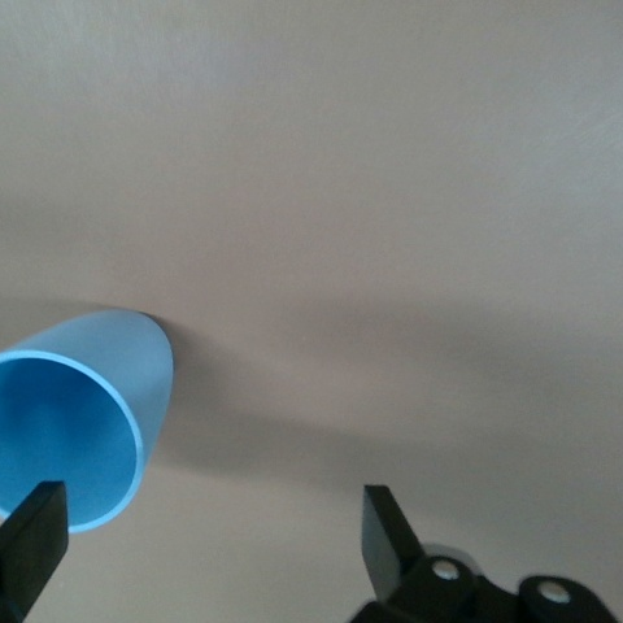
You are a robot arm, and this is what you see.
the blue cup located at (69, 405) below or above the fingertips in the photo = above
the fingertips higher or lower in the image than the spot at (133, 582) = higher
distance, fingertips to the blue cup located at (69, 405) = 13.2 centimetres
